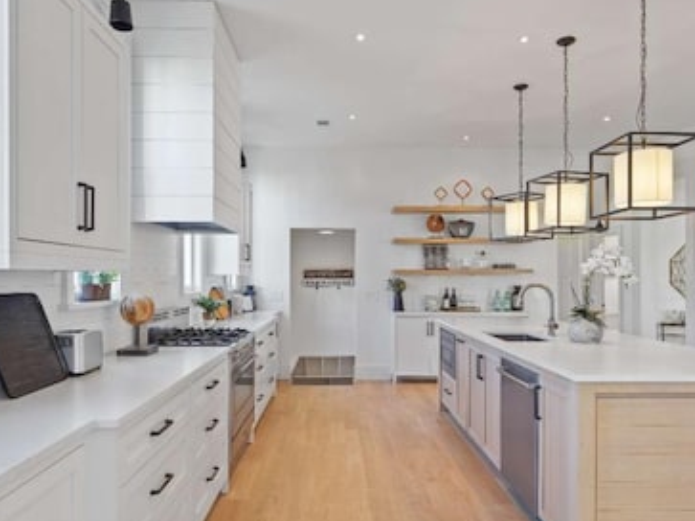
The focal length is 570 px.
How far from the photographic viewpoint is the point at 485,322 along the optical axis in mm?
6400

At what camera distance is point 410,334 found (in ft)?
22.9

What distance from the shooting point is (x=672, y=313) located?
8.87 meters

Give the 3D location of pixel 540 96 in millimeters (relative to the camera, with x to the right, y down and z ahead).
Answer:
(1806, -1524, 5323)

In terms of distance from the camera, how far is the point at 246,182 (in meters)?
7.12

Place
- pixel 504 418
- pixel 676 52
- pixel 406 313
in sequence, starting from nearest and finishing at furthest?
pixel 504 418 → pixel 676 52 → pixel 406 313

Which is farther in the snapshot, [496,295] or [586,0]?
[496,295]

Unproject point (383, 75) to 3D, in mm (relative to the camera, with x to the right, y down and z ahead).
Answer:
(304, -1542, 4765)

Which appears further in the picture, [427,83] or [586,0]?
[427,83]

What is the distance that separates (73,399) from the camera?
76.8 inches

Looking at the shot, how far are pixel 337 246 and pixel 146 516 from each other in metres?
6.68

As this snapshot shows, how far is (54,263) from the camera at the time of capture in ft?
6.51

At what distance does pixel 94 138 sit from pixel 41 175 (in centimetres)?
46

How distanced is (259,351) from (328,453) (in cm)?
111

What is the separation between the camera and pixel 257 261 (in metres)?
7.25

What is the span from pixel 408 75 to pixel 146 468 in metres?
3.81

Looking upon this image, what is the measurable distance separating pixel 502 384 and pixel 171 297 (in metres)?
2.42

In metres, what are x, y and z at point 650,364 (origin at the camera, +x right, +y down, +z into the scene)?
(1.42, 0.49, 2.65)

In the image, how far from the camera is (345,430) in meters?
4.80

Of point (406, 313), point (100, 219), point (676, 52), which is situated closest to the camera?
point (100, 219)

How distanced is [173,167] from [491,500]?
2.75 m

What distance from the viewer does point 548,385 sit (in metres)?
2.69

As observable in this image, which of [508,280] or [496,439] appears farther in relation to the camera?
[508,280]
